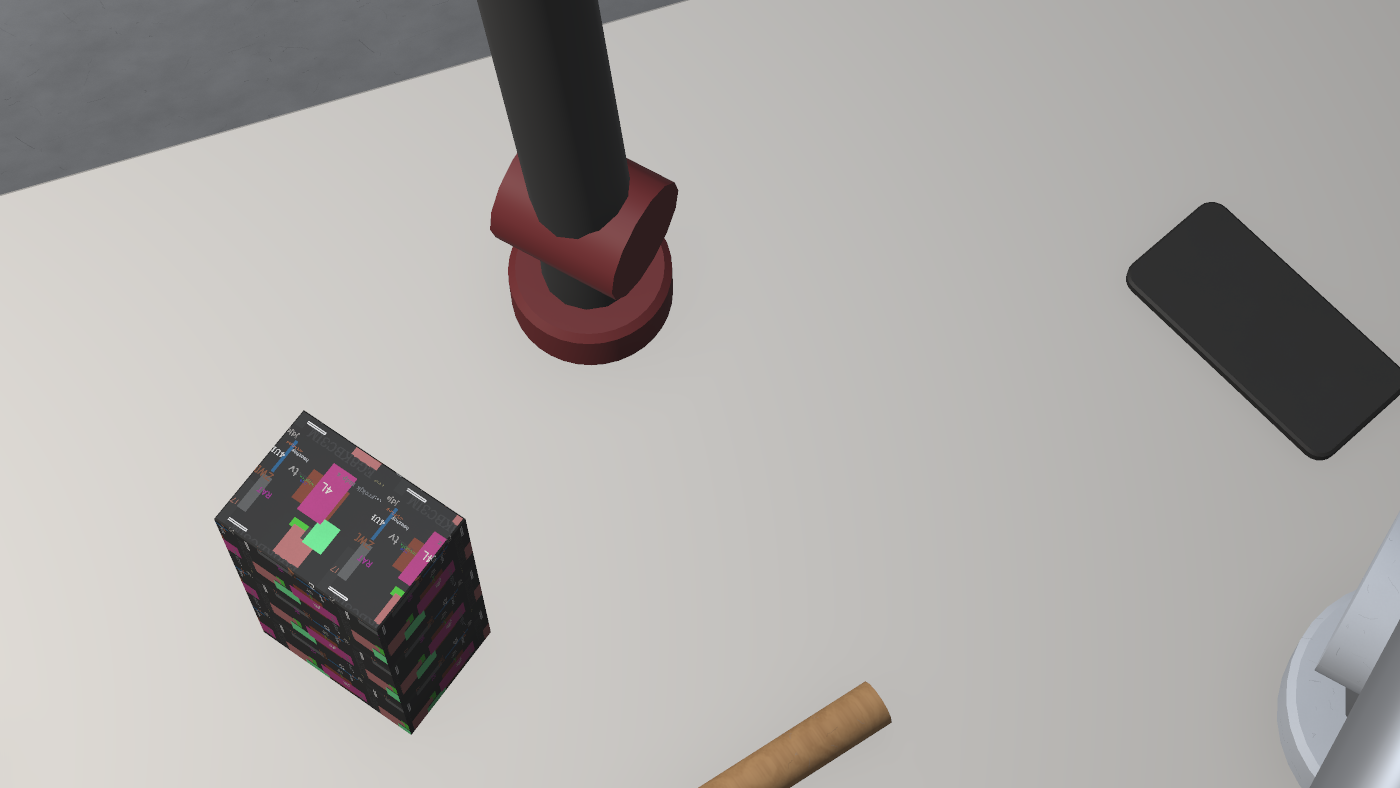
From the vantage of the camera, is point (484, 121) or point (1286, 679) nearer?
point (1286, 679)

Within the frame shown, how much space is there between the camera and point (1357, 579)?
1.52 meters

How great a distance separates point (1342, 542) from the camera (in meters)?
1.53

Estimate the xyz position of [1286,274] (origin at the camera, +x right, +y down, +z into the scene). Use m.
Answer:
(0.313, -0.064, 1.579)

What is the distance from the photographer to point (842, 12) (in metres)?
1.66

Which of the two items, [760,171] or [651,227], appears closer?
[651,227]

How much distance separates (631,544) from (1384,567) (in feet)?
1.32

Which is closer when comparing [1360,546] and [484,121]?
[1360,546]

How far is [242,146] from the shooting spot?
1.62 meters

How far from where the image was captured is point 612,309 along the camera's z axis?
154.4 cm

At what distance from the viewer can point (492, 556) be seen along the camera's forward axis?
152.7 cm

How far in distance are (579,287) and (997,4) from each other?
31.2 centimetres

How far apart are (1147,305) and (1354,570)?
179mm

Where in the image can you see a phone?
(1265, 330)

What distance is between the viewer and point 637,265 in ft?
4.91

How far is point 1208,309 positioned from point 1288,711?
232 millimetres

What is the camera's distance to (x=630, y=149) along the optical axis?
162.1 cm

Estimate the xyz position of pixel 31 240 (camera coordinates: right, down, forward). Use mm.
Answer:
(-363, -83, 1602)
